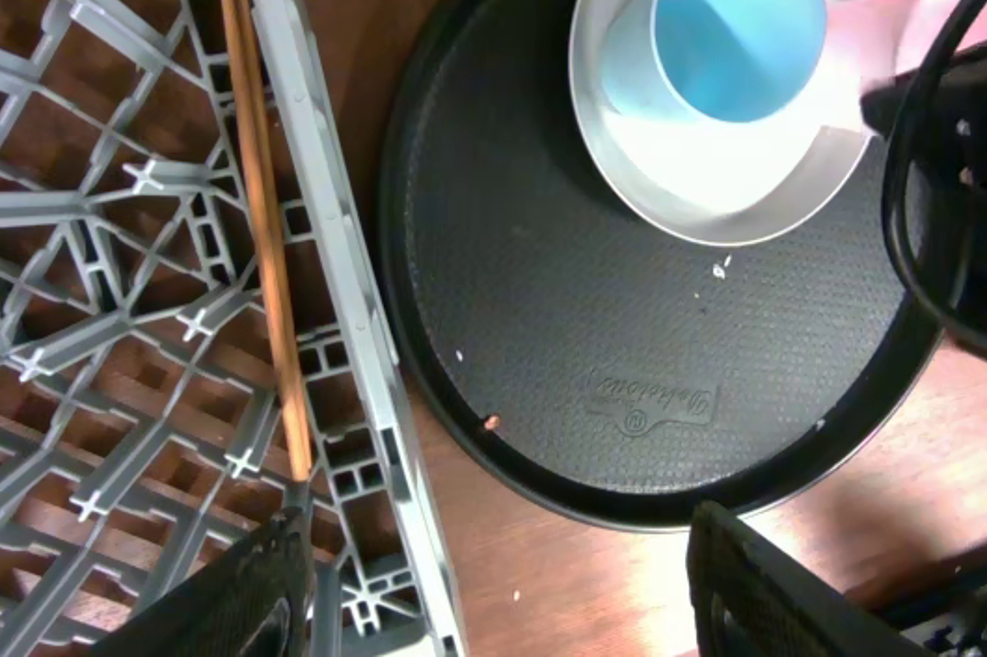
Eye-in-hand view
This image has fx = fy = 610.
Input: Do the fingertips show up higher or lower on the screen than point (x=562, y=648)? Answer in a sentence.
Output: In the picture, the fingertips appear higher than point (x=562, y=648).
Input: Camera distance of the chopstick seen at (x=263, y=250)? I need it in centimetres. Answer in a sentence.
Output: The chopstick seen at (x=263, y=250) has a depth from the camera of 27.0 cm.
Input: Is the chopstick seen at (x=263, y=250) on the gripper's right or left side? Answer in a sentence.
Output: Aligning the TCP with the chopstick seen at (x=263, y=250) requires a shift to the left.
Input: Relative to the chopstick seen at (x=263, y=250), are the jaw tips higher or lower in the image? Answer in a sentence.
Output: In the image, the jaw tips appear lower than the chopstick seen at (x=263, y=250).
